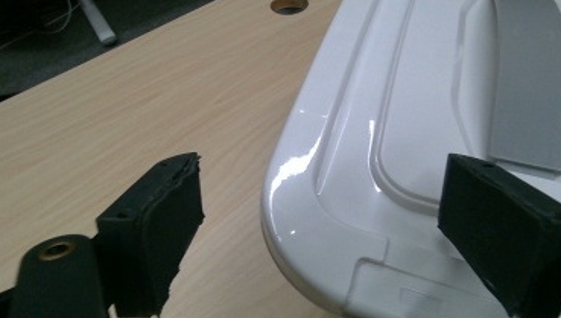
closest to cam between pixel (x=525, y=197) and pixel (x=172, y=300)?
Pixel (x=525, y=197)
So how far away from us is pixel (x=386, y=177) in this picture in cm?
11.9 centimetres
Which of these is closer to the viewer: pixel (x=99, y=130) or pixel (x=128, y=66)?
Pixel (x=99, y=130)
